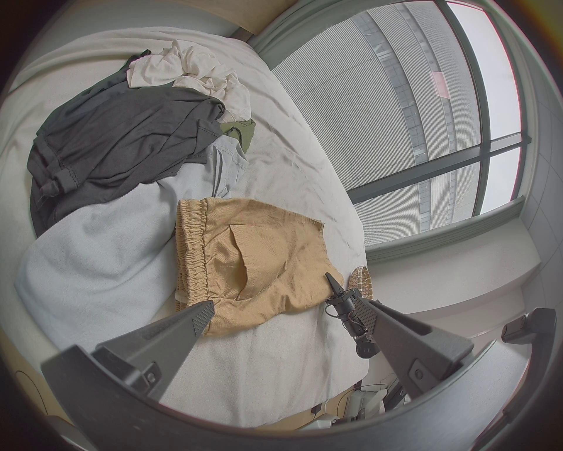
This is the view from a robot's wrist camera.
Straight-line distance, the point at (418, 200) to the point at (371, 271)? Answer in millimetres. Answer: Straight line: 1115 millimetres.
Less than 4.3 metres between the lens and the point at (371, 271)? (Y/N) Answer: Y
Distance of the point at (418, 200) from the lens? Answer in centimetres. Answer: The camera is 122.3 centimetres from the point at (418, 200).
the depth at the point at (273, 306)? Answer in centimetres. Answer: Approximately 26.0 centimetres.
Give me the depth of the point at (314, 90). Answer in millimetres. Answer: Somewhere near 866 millimetres.
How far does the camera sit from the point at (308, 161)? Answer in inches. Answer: Depth: 26.2 inches.
